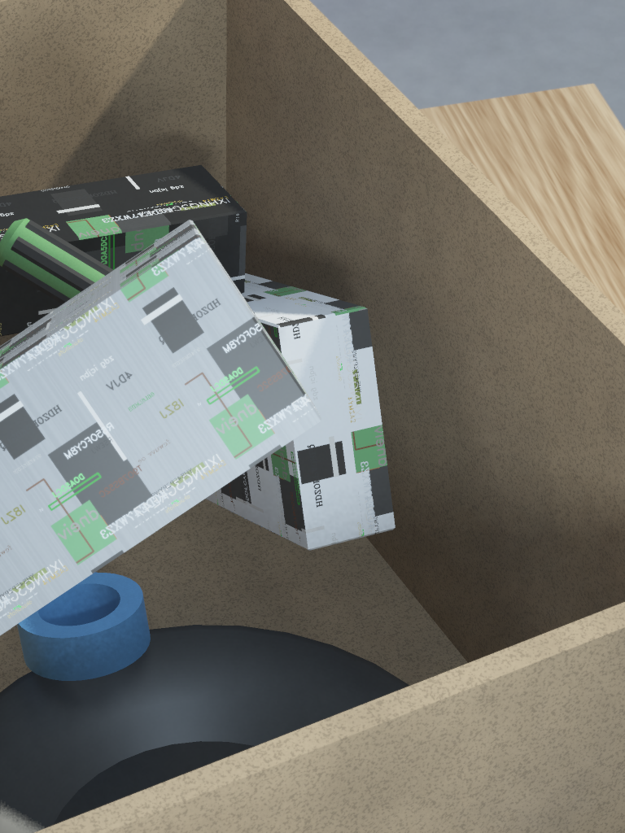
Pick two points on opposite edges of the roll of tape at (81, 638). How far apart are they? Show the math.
True size ≈ 5.0 cm
Endpoints: (32, 671), (143, 598)
Apparent size = sqrt((143 - 32)^2 + (671 - 598)^2) = 133 px
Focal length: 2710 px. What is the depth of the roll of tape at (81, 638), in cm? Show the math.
Depth = focal length * true size / apparent size = 2710 * 5.0 / 133 = 101.9 cm
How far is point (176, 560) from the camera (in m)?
1.118
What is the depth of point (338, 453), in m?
0.991
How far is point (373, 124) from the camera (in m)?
1.004
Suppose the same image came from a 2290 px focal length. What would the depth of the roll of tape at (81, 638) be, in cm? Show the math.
Depth = focal length * true size / apparent size = 2290 * 5.0 / 133 = 86.1 cm
